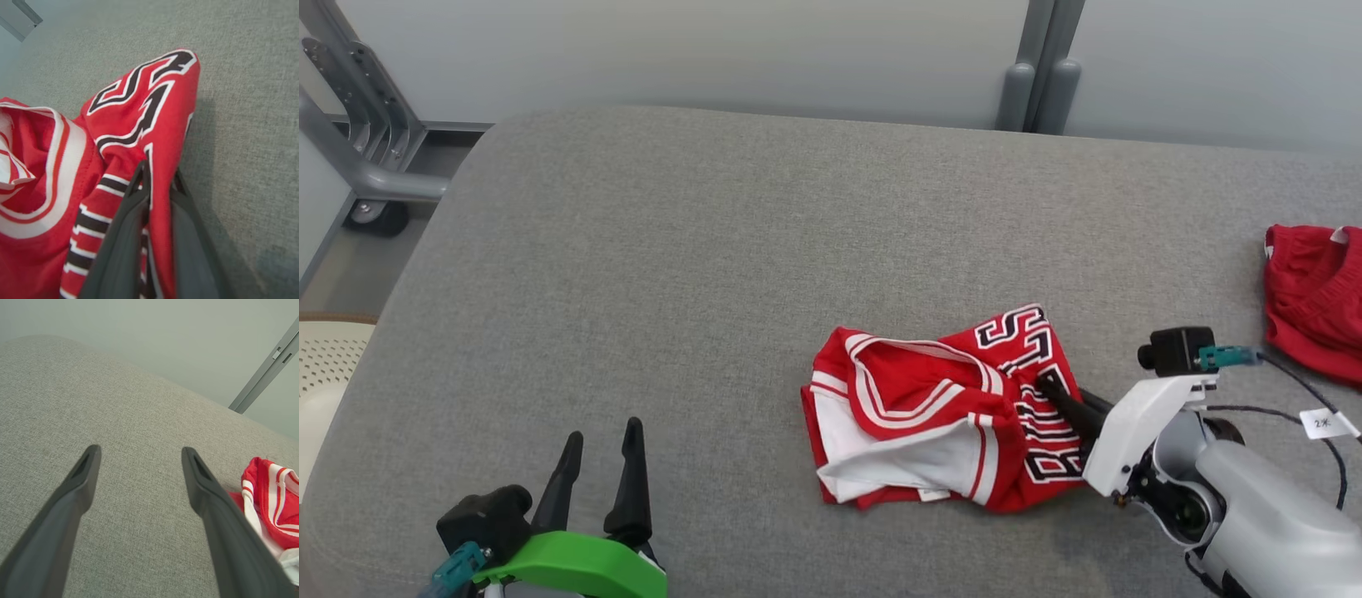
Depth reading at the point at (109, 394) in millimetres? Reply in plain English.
300 mm, roughly.
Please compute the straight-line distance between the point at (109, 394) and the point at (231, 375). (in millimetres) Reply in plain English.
That's roughly 542 mm.
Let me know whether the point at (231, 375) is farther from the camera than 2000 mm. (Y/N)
N
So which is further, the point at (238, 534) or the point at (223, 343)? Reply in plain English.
Farther: the point at (223, 343)
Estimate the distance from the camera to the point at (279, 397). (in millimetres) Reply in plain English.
Its depth is about 726 mm.
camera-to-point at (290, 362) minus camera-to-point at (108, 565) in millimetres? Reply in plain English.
The point at (290, 362) sits 489 mm further back.
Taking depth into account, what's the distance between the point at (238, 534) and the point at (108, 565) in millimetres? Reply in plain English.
That's roughly 127 mm.
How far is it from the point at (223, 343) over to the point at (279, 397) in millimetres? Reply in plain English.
That's roughly 284 mm.
